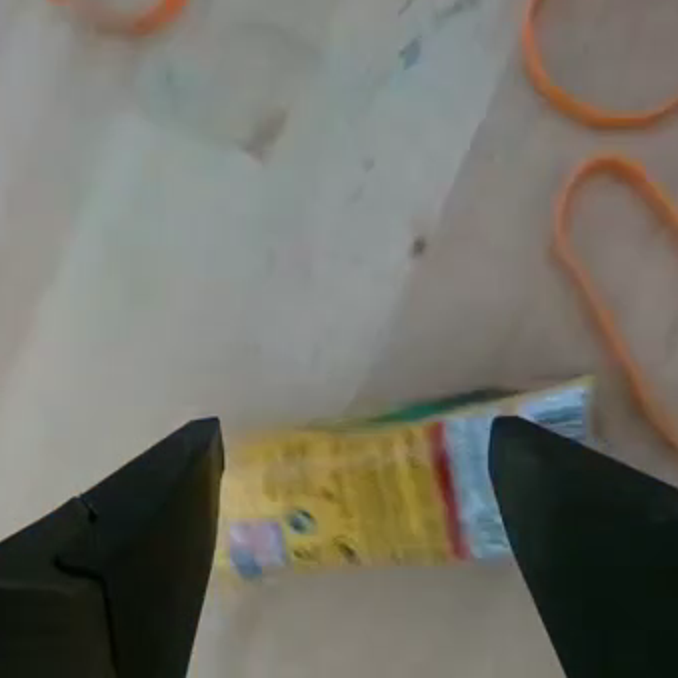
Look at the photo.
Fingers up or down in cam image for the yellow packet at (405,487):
Down
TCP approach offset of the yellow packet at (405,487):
2 cm
